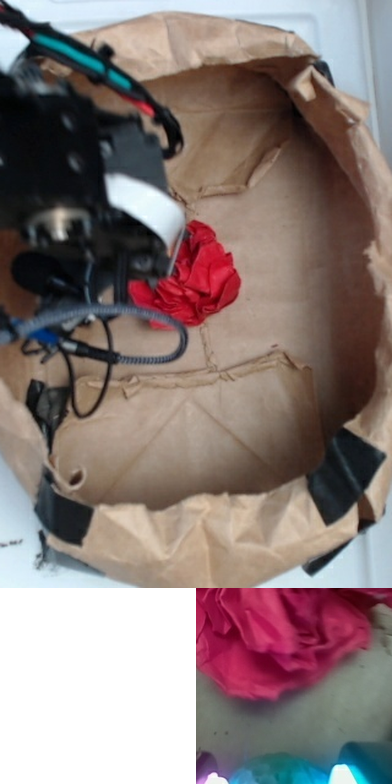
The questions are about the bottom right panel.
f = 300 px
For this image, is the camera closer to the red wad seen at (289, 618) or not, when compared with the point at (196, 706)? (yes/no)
Yes
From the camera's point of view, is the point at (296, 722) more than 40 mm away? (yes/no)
Yes
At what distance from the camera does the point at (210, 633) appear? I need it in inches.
Roughly 2.7 in
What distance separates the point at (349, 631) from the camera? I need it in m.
Roughly 0.074 m
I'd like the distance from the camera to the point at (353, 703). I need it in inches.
Roughly 4.0 in
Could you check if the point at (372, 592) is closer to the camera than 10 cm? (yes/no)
Yes
